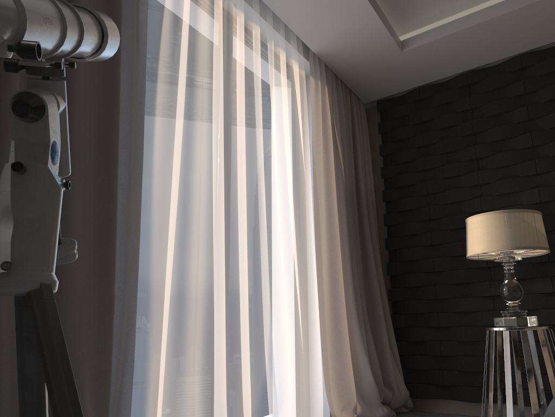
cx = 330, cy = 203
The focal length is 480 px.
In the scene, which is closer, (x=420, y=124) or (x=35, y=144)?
(x=35, y=144)

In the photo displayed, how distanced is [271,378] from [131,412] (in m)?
0.82

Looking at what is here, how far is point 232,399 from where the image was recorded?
2143 millimetres

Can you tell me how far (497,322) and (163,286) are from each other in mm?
1858

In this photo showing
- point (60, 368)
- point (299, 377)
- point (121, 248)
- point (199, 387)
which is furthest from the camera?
point (299, 377)

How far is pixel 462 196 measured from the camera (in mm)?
3525

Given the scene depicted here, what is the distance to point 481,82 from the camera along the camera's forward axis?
361 cm

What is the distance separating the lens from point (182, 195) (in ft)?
6.76

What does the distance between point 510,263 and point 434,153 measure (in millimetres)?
1254

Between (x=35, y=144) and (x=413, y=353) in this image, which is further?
(x=413, y=353)

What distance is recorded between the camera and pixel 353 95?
3.95 meters

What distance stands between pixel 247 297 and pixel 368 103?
8.28 feet

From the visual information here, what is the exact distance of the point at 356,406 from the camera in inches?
118

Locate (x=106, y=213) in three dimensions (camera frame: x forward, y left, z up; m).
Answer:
(1.50, 0.70, -0.03)

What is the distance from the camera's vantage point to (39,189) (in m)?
0.75

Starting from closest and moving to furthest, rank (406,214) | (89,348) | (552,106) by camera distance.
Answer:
(89,348) → (552,106) → (406,214)

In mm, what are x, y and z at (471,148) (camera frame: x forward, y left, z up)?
(3544, -1051, 410)

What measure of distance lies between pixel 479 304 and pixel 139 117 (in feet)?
8.38

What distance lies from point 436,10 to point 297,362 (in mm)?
2440

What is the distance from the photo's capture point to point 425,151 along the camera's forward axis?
3.80m

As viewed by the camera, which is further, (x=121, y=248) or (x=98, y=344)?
(x=121, y=248)

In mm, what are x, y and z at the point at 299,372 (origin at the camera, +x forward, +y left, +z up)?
(2696, 170, -954)

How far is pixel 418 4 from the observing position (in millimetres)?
3152
